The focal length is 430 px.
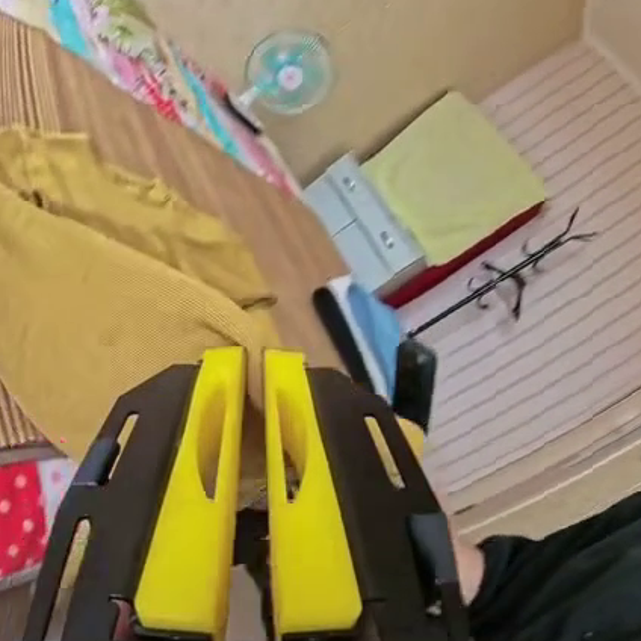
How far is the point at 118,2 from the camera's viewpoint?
3.922 ft

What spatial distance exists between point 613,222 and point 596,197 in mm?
232

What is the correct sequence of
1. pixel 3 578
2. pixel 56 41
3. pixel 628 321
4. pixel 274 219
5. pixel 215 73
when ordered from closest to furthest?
1. pixel 3 578
2. pixel 56 41
3. pixel 274 219
4. pixel 215 73
5. pixel 628 321

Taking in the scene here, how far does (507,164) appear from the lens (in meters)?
2.776

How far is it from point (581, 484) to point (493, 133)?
2.322 meters

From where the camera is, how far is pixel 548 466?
293.4cm

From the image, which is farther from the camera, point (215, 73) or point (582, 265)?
point (582, 265)

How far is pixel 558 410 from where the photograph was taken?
2.995 metres

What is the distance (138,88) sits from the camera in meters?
1.082

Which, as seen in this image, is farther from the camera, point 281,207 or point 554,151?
point 554,151

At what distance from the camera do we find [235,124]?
68.48 inches

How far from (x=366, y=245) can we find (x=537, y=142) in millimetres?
1727

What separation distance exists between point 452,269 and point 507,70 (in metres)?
1.731

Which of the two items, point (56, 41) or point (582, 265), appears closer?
point (56, 41)

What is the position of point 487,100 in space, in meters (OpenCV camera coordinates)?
(1.436, -1.844, 3.245)

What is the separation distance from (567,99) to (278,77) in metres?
2.642

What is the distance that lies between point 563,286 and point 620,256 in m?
0.534

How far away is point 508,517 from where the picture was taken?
2.091 meters

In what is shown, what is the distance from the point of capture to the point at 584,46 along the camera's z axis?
2.952m

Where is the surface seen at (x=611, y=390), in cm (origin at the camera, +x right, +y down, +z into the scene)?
(223.6, 47.5, 284.9)

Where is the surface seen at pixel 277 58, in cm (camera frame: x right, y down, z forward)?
(-16.3, -121.6, 177.8)

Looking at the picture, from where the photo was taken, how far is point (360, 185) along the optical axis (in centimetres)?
296.5

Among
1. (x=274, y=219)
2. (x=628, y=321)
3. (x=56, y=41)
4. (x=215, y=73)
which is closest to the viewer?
(x=56, y=41)
